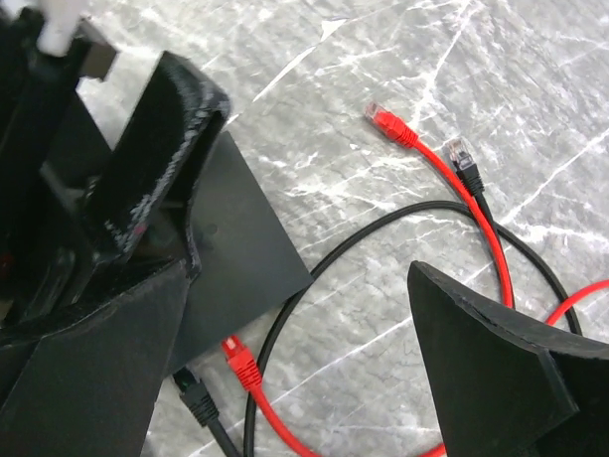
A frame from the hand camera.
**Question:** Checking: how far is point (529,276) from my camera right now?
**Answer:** 12.2 inches

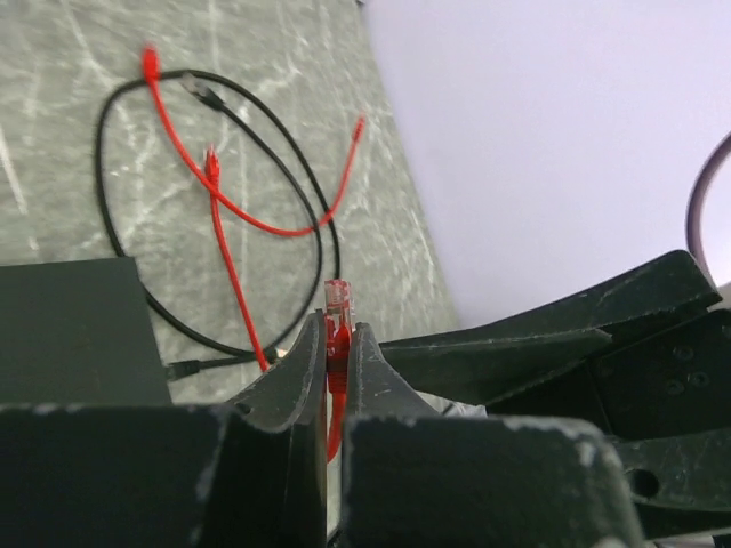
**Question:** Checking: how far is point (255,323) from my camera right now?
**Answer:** 16.5 inches

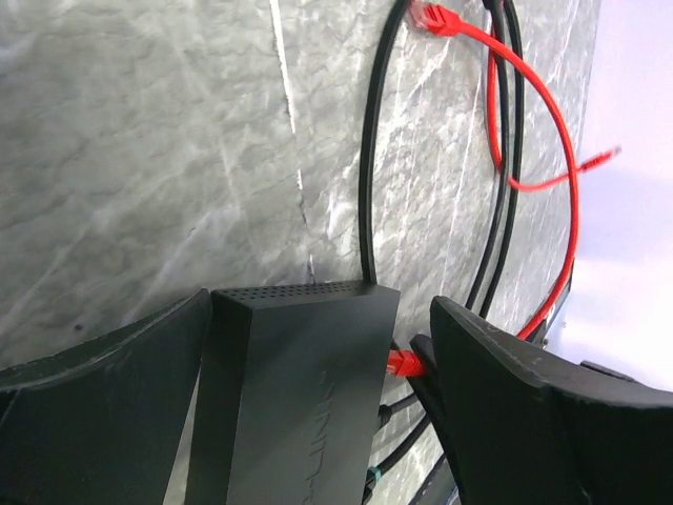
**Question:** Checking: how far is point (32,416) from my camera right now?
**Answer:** 2.5 inches

